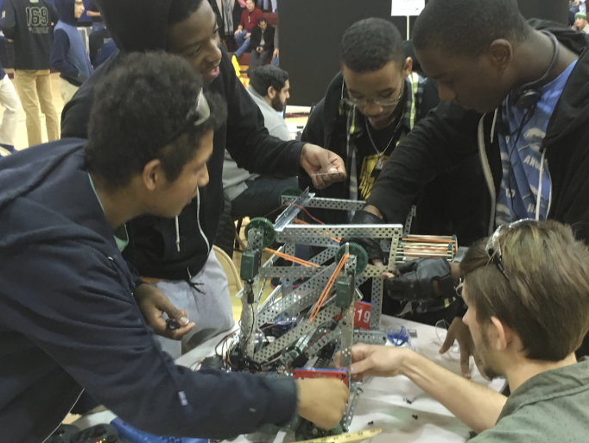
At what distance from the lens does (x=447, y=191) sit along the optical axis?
220cm

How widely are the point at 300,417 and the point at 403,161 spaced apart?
920 millimetres

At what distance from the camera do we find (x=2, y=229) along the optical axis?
1.09 metres

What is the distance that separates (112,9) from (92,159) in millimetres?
611

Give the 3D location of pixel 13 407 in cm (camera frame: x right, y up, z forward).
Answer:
(-53, -35, 126)

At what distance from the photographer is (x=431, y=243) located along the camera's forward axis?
1.65 m

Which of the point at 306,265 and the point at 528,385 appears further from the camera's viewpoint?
the point at 306,265

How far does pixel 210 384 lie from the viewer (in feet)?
3.89

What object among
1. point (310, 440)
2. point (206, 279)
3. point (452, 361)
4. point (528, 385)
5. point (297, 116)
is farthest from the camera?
point (297, 116)

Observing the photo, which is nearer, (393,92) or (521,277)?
(521,277)

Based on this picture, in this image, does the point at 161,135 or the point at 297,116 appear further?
the point at 297,116

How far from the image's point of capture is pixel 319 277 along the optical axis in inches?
58.3

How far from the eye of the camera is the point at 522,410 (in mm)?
1066

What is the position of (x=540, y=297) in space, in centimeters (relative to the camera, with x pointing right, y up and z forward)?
(42, -13, 111)

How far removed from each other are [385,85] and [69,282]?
1.34 meters

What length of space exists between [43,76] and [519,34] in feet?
19.2

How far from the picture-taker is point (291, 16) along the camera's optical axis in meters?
4.70

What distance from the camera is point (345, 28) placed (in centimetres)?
452

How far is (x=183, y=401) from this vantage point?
3.79 feet

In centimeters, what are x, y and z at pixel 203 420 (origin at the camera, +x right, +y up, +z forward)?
(-16, -35, 117)

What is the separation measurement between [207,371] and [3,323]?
364mm

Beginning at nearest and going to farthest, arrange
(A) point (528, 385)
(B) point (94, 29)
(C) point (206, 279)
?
(A) point (528, 385) → (C) point (206, 279) → (B) point (94, 29)

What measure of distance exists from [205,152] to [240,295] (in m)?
0.38
